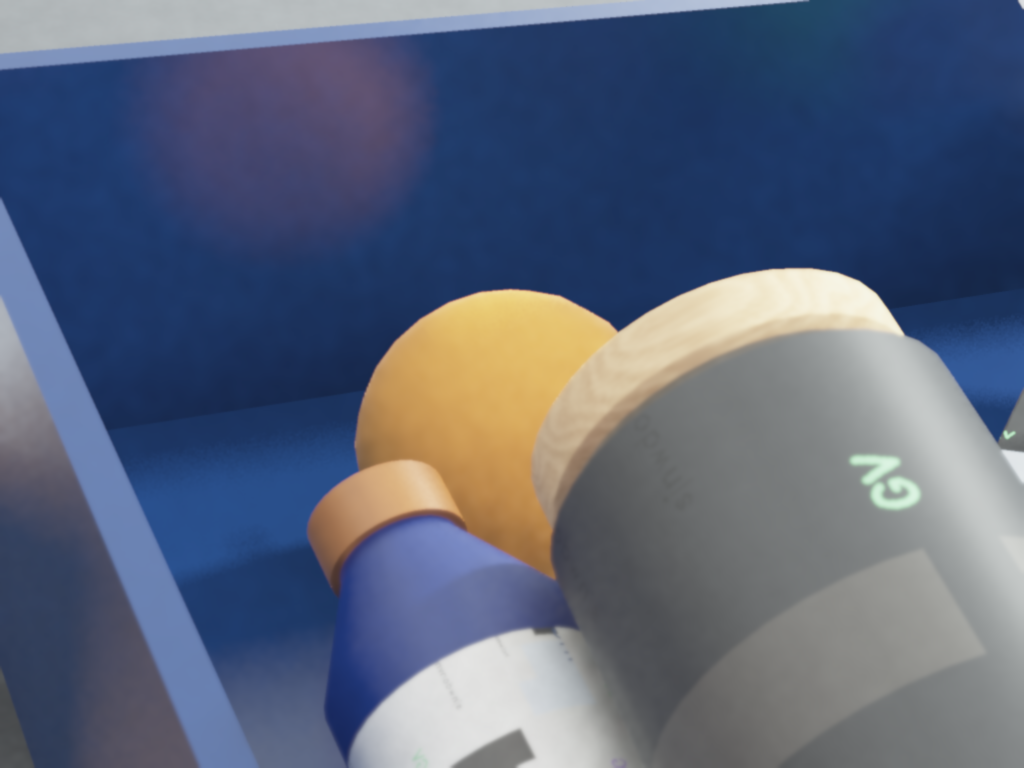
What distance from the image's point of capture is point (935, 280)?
0.707m

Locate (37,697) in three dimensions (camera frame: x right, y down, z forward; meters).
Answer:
(-0.107, 0.071, 0.474)

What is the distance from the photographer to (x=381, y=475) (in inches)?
16.49

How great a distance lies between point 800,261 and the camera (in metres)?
0.677

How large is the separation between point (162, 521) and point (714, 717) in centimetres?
27.5

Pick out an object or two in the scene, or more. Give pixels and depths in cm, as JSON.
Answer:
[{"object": "bottle", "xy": [450, 640], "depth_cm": 38.1}]

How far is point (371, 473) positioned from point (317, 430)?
0.645 ft

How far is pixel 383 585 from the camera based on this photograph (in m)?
0.398

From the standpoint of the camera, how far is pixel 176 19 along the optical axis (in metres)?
2.484

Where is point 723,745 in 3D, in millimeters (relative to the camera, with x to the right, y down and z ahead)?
(33, 56, 325)

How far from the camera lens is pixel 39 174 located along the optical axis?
54.8cm

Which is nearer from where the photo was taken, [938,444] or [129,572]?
[938,444]

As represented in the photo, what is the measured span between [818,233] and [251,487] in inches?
8.13

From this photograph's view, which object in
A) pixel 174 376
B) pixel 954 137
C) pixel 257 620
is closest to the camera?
pixel 257 620

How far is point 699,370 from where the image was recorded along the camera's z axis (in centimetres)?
35.4

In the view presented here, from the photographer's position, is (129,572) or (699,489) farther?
(129,572)

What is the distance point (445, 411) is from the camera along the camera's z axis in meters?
0.506

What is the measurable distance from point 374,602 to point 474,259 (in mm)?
240
